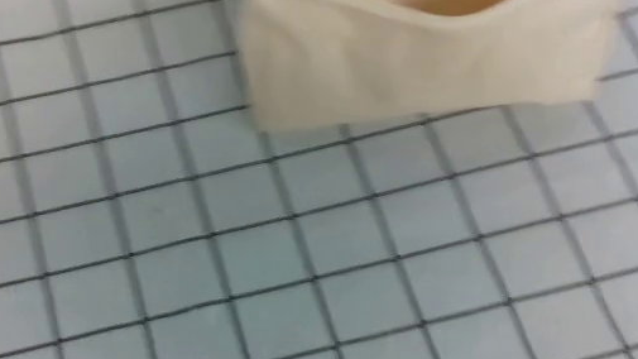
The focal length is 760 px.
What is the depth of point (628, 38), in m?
0.491
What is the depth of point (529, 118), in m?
0.472
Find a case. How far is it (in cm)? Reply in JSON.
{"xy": [416, 41], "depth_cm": 38.9}
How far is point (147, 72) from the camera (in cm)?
49.9
